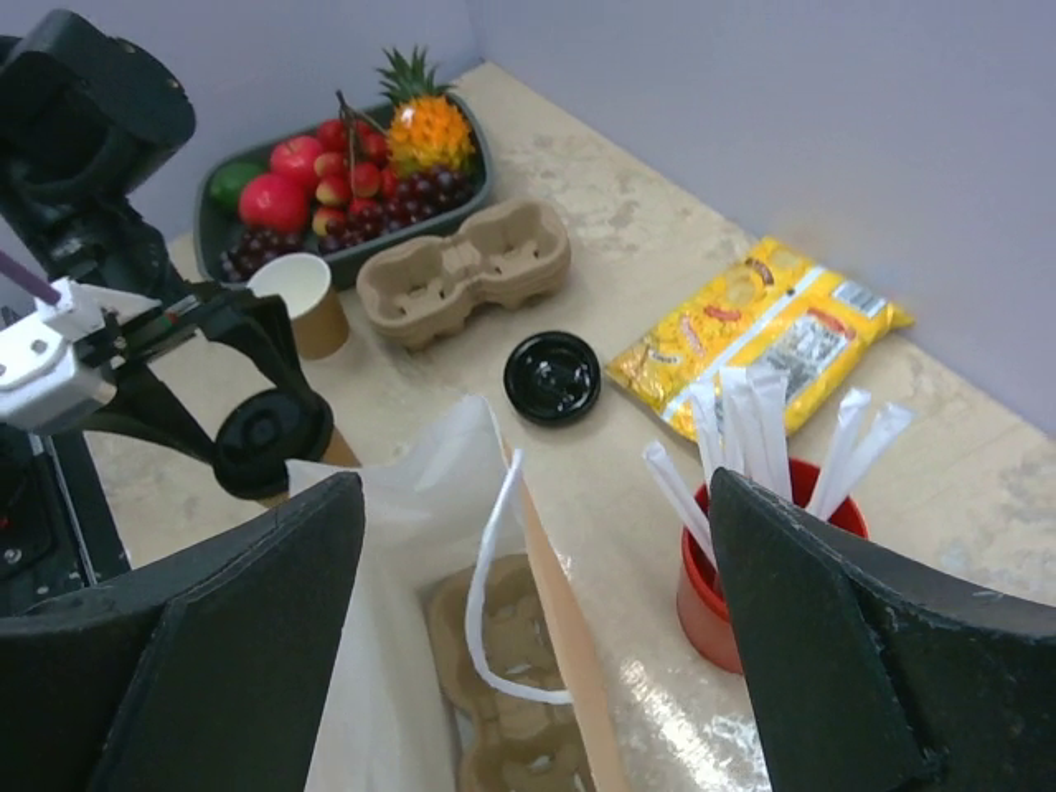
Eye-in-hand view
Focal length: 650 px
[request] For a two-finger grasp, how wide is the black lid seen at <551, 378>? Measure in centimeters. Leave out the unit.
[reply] 8.8
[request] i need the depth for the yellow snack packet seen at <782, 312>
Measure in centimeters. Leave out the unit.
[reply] 60.1
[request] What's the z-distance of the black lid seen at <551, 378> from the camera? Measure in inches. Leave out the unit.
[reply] 24.2
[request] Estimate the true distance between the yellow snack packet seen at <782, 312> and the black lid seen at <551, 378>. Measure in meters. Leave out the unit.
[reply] 0.223
